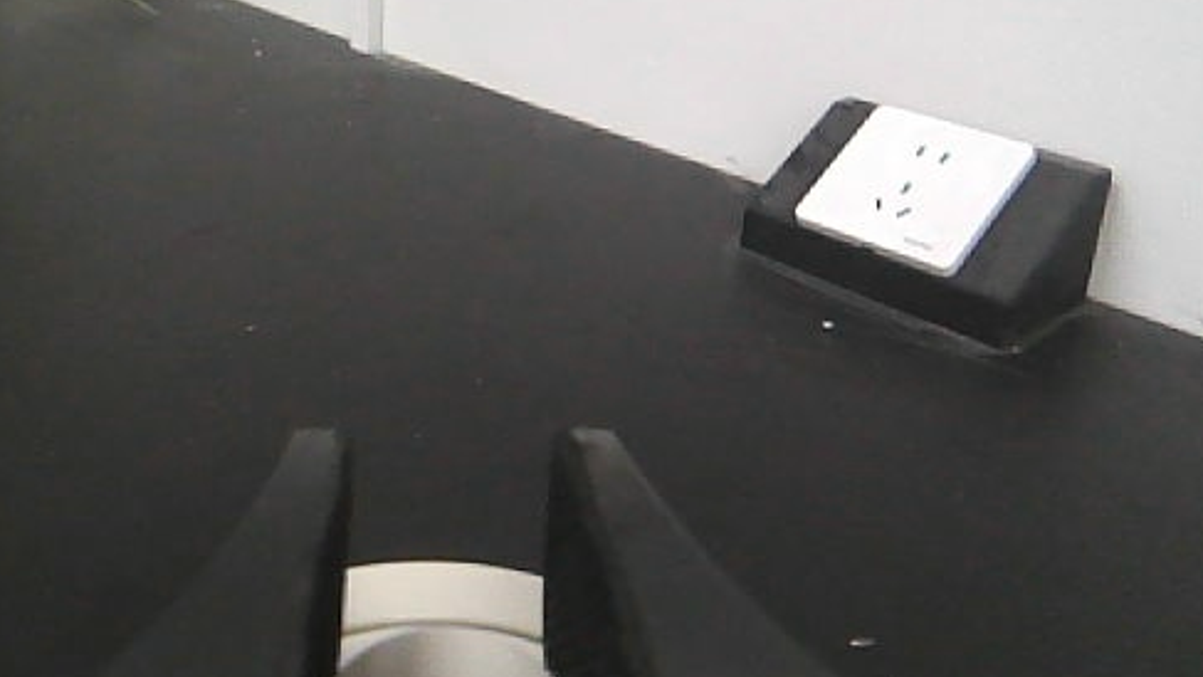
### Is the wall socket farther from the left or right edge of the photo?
left

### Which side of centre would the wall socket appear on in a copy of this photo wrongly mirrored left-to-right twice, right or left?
right

